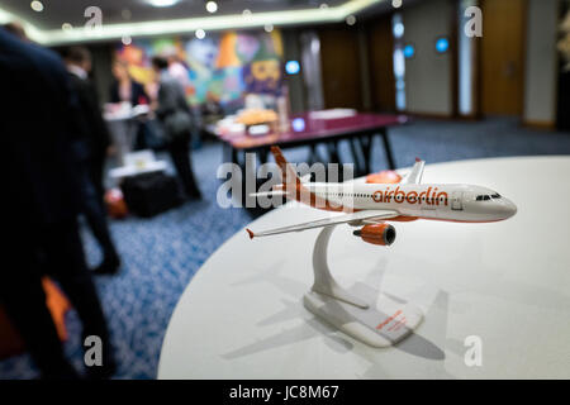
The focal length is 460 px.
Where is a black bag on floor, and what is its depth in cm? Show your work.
Location: (151, 194)
Edge pixels: (123, 194), (179, 193)
Size in pixels = √((179 − 123)² + (194 − 193)²) = 56 px
True size ≈ 36.0 cm
Distance = focal length × true size / size in pixels = 460 × 36.0 / 56 = 295.7 cm
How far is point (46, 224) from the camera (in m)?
1.127
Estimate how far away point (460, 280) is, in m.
0.731
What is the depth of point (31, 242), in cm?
110.2
